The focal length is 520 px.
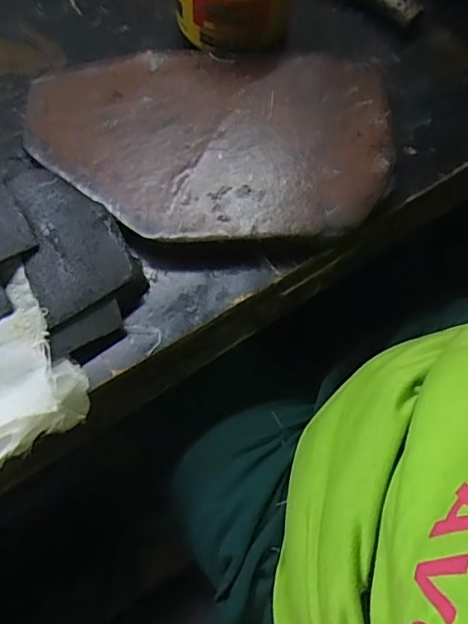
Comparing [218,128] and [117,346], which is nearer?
[117,346]

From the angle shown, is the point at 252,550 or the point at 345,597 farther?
the point at 252,550

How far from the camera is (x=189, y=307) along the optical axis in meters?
0.352

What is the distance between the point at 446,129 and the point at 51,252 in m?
0.308

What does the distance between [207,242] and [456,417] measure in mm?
190

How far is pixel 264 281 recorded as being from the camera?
0.361 meters

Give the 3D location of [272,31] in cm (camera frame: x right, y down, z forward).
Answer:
(3.0, -21.8, 40.7)

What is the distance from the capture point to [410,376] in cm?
33.7

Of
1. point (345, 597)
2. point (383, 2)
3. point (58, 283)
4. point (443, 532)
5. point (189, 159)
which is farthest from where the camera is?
point (383, 2)

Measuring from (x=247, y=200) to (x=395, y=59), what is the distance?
0.203 metres

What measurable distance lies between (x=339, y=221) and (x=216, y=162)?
9.9 cm

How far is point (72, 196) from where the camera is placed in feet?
1.143

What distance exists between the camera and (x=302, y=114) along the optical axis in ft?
1.310

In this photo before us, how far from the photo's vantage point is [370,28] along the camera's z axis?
17.85 inches

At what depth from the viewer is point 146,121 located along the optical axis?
389mm

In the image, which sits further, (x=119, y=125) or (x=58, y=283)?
(x=119, y=125)

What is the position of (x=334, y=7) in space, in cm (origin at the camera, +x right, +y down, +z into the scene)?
(9.1, -27.5, 47.3)

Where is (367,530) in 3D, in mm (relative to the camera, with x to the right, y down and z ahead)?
(74, 122, 292)

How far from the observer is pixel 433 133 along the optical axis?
0.404 m

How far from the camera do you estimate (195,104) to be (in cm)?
39.3

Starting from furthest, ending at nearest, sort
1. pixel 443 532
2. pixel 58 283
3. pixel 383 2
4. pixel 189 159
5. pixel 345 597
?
pixel 383 2 → pixel 189 159 → pixel 58 283 → pixel 345 597 → pixel 443 532

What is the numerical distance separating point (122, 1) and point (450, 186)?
33.6cm

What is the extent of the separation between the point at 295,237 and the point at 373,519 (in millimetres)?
181
